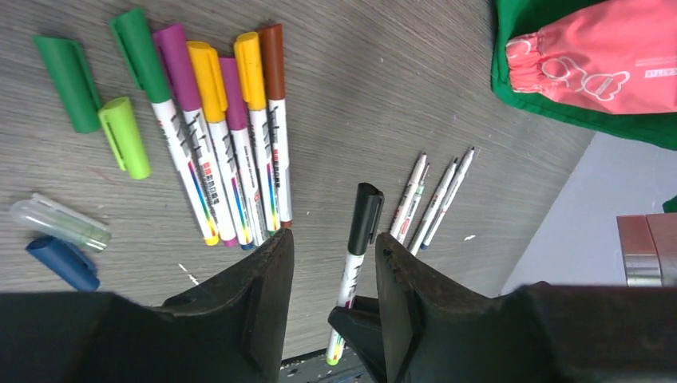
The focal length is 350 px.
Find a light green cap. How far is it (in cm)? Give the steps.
Position in the image: (116, 113)
Endpoints: (111, 100), (135, 179)
Apparent size = √((135 − 111)² + (179 − 100)²) = 83 px
Actual size ≈ 4.1 cm
Depth = focal length × actual size ÷ apparent size = 350 × 4.1 ÷ 83 = 17.3 cm
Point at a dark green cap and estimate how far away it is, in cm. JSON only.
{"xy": [62, 53], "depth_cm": 14.0}
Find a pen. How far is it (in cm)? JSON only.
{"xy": [370, 195], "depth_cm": 17.1}
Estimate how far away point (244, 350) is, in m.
0.07
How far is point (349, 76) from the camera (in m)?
0.24
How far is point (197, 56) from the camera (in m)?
0.17
